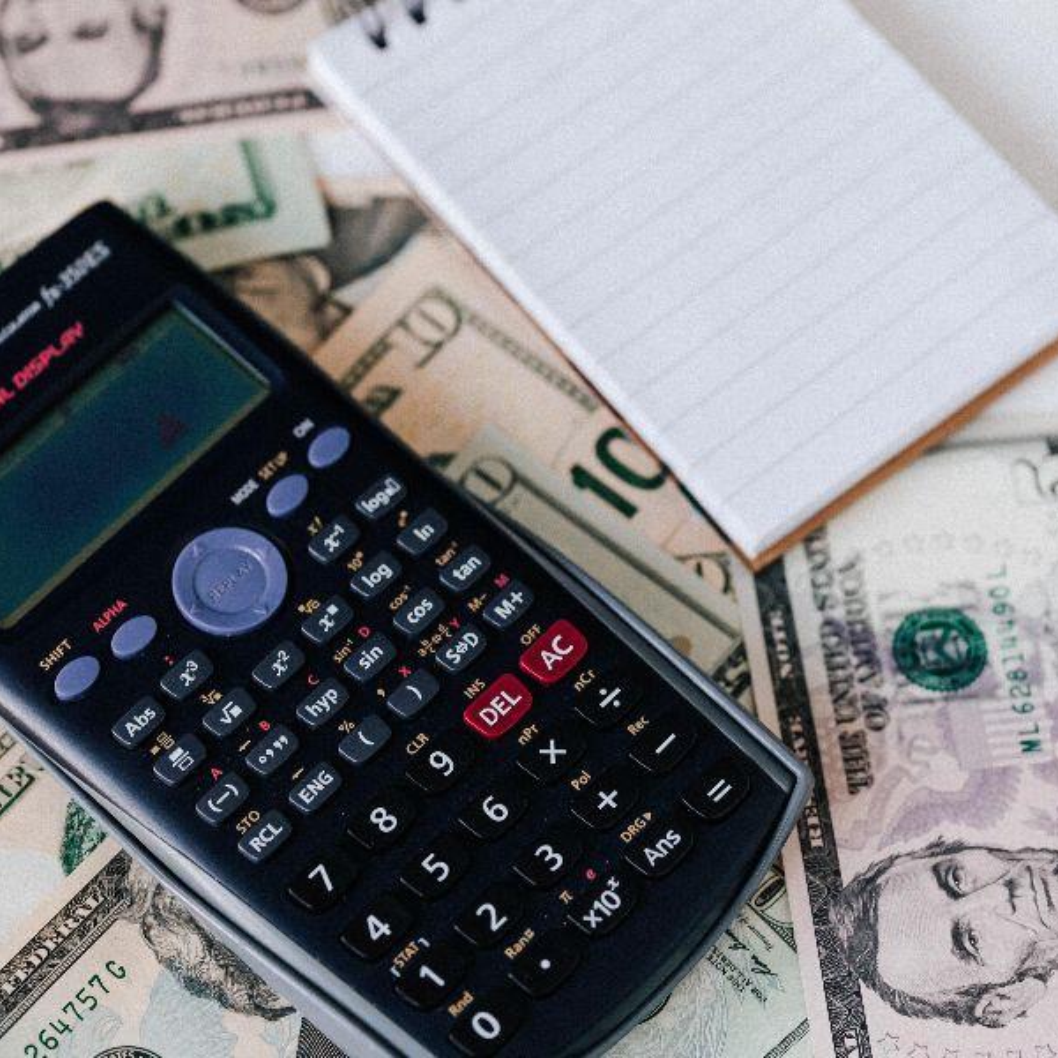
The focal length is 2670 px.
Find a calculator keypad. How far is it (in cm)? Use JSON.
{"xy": [431, 757], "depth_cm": 43.5}
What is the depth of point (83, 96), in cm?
51.3
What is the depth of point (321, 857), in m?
0.428
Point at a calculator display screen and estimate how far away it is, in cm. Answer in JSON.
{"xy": [89, 468], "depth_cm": 45.4}
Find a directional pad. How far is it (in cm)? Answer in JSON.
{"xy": [228, 581], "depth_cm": 44.5}
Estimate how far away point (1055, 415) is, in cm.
48.2
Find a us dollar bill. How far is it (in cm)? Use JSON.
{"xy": [505, 383], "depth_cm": 49.1}
